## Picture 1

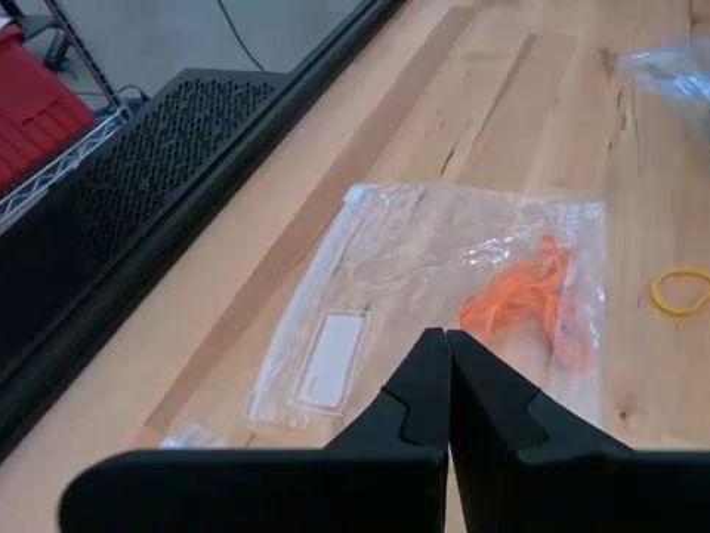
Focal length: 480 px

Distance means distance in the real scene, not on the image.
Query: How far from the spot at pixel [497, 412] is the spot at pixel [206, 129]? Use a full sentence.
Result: The distance of the spot at pixel [206, 129] from the spot at pixel [497, 412] is about 69.2 centimetres.
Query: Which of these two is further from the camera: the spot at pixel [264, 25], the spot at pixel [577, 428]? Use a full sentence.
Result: For the spot at pixel [264, 25] versus the spot at pixel [577, 428], the deeper object is the spot at pixel [264, 25].
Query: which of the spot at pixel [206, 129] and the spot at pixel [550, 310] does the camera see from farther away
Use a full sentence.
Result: Seen from the camera, of the spot at pixel [206, 129] and the spot at pixel [550, 310] the further one is the spot at pixel [206, 129].
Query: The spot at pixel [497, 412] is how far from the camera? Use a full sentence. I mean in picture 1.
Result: The estimated depth of the spot at pixel [497, 412] from the camera is 6.6 centimetres.
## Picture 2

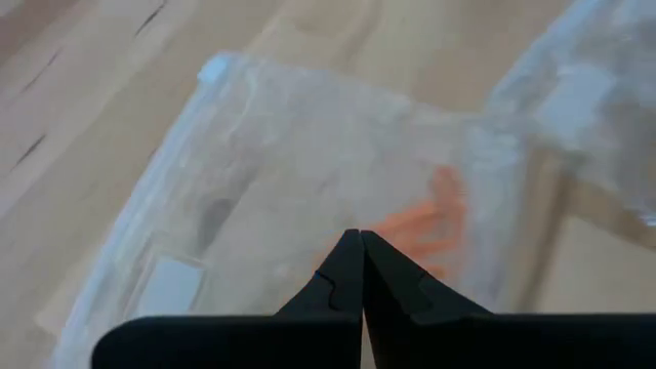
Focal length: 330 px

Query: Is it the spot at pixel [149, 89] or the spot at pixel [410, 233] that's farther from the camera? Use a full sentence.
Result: Of the spot at pixel [149, 89] and the spot at pixel [410, 233], the camera is farther from the spot at pixel [149, 89].
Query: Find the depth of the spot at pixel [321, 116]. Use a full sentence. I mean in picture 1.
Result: From the lens, the spot at pixel [321, 116] is about 38.2 centimetres away.
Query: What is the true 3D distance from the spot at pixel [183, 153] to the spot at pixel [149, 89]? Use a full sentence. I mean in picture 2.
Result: In the real scene, the spot at pixel [183, 153] and the spot at pixel [149, 89] are separated by 4.4 centimetres, point to point.
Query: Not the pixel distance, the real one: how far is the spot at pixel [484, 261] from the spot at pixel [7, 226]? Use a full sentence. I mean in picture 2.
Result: Going straight from the spot at pixel [484, 261] to the spot at pixel [7, 226] covers 20.9 centimetres.
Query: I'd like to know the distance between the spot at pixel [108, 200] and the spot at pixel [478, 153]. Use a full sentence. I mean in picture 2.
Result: The distance separating the spot at pixel [108, 200] and the spot at pixel [478, 153] is roughly 17.5 centimetres.
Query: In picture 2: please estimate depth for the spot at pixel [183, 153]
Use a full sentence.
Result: The distance between the lens and the spot at pixel [183, 153] is 15.9 centimetres.
